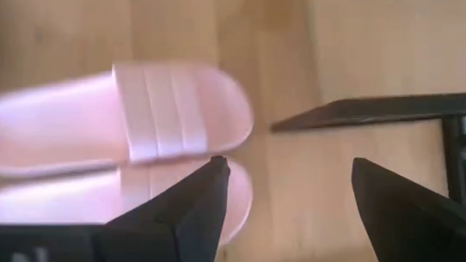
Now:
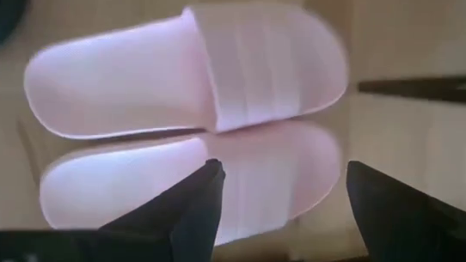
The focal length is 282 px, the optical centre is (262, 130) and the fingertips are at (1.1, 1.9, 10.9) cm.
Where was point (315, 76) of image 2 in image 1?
[226, 119]
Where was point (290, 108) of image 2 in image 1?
[198, 144]
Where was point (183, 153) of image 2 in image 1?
[103, 186]
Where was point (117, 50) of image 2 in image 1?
[55, 99]
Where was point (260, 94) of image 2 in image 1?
[170, 132]
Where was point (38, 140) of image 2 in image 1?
out of view
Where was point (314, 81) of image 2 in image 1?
[224, 122]
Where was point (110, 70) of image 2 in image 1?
[48, 114]
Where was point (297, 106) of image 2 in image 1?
[205, 142]
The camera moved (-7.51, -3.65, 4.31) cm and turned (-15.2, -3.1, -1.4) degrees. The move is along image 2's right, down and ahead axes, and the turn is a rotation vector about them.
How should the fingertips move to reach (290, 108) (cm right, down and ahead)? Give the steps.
Same point in image 1: (198, 144)
Lens distortion: small
With the camera's turn undone = (198, 144) rotated by (15.2, 3.1, 1.4) degrees = (213, 67)
Disparity in x = 213 − 290 = -77 px
Pixels from centre = 213 − 262 = -49 px
Depth = (focal length × move right − pixels from centre × move ahead) / disparity = (282 × (-7.51) − (-49) × 4.31) / (-77) = (-2117.82 − (-211.19)) / (-77) = -1906.63 / (-77) = 24.8 cm
Right of the camera = (x − centre x) × depth / focal length = (290 − 262) × 24.8 / 282 = 2.5 cm
Down from the camera = (y − centre y) × depth / focal length = (108 − 130) × 24.8 / 282 = -1.9 cm
From the fingertips = (right, down, depth) − fingertips = (2.5, -1.9, 24.8) − (1.1, 1.9, 10.9) = (1.4, -3.8, 13.9) cm
Is that point where the fingertips would close? no
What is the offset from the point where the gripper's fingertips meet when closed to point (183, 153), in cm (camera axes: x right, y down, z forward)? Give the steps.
Same point in image 1: (103, 186)
Lens distortion: small
With the camera's turn undone = (103, 186) rotated by (15.2, 3.1, 1.4) degrees = (124, 106)
Disparity in x = 124 − 183 = -59 px
Pixels from centre = 124 − 262 = -138 px
Depth = (focal length × move right − pixels from centre × move ahead) / disparity = (282 × (-7.51) − (-138) × 4.31) / (-59) = (-2117.82 − (-594.78)) / (-59) = -1523.04 / (-59) = 25.8 cm
Right of the camera = (x − centre x) × depth / focal length = (183 − 262) × 25.8 / 282 = -7.2 cm
Down from the camera = (y − centre y) × depth / focal length = (153 − 130) × 25.8 / 282 = 2.1 cm
From the fingertips = (right, down, depth) − fingertips = (-7.2, 2.1, 25.8) − (1.1, 1.9, 10.9) = (-8.3, 0.2, 14.9) cm
Is that point where the fingertips would close? no
